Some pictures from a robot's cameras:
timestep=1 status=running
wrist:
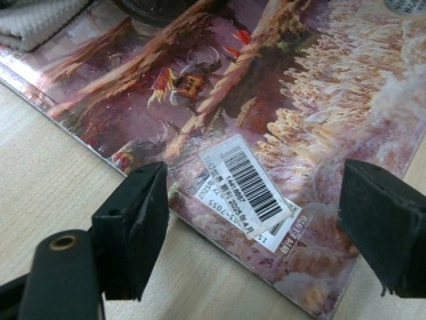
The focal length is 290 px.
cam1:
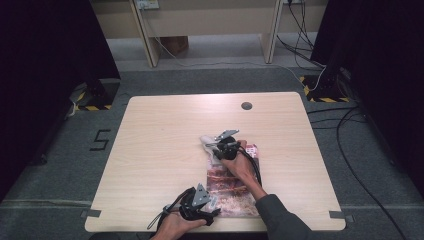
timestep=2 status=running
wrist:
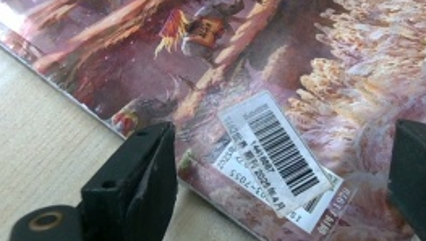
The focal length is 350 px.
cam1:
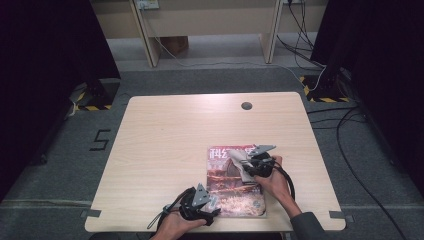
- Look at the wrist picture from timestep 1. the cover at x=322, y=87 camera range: 129 mm
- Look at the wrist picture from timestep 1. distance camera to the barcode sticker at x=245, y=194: 110 mm
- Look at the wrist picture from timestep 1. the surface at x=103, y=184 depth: 126 mm
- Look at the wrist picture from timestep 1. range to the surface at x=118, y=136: 127 mm
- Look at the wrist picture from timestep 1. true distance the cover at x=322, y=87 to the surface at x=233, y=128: 46 mm
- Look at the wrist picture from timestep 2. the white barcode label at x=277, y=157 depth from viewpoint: 110 mm
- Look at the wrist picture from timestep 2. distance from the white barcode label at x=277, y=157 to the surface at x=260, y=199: 14 mm
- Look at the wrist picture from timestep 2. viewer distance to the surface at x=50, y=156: 131 mm
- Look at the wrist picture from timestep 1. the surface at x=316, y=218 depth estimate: 104 mm
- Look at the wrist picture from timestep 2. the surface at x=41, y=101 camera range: 142 mm
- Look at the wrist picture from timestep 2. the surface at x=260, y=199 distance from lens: 106 mm
